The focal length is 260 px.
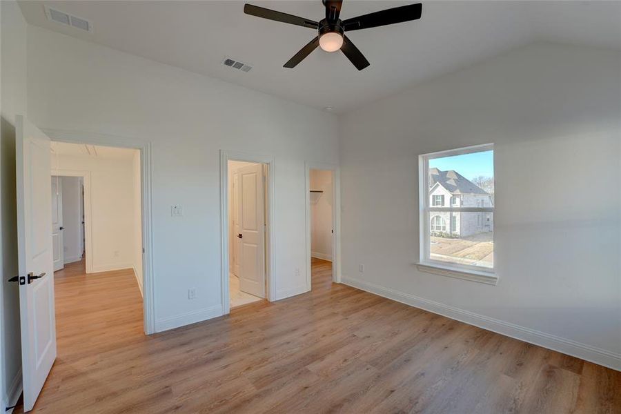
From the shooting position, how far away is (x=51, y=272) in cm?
244

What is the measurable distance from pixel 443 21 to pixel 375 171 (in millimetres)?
2177

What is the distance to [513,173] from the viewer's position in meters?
2.78

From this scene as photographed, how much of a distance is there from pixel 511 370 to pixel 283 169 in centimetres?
348

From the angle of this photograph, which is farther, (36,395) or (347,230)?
(347,230)

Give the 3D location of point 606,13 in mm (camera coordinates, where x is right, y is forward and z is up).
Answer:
(2204, 1921, 1443)

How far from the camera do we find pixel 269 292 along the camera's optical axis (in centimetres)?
391

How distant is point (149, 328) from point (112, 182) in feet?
15.4

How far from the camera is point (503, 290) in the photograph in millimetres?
2867

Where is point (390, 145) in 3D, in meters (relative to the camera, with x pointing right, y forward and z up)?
(1.23, 3.95, 0.95)

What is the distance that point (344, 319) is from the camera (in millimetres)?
3291

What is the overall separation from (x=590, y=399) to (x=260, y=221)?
3.74 m

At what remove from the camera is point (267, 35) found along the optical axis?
2.48 m

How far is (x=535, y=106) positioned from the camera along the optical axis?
8.65ft

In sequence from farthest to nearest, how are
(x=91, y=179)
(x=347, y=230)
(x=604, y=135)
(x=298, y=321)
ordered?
(x=91, y=179)
(x=347, y=230)
(x=298, y=321)
(x=604, y=135)

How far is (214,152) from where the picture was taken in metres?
3.36

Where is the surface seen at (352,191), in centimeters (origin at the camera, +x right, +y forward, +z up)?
(74, 457, 28)

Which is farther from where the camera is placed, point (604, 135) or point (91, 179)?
point (91, 179)

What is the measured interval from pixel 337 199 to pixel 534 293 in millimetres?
2971

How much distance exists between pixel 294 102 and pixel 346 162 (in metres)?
1.37

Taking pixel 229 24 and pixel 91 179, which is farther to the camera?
pixel 91 179

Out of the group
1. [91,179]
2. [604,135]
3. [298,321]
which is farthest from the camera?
[91,179]

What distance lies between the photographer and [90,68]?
2.59 m
